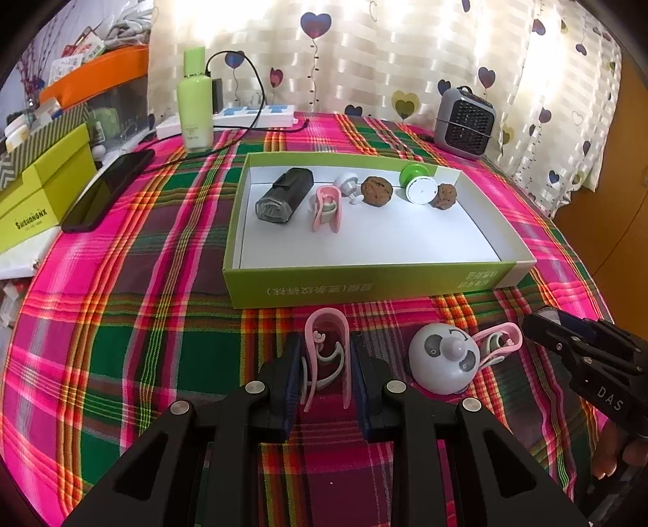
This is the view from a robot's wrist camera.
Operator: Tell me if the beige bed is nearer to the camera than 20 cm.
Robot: not in the image
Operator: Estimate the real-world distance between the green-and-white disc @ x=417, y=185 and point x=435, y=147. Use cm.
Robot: roughly 26.8 cm
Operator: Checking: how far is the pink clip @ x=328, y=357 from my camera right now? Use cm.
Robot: roughly 12.1 cm
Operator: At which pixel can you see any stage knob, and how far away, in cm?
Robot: not in frame
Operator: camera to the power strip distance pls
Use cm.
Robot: roughly 33.6 cm
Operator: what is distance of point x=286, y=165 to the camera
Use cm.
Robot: roughly 21.9 cm
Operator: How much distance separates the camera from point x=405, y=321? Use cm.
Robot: roughly 15.1 cm
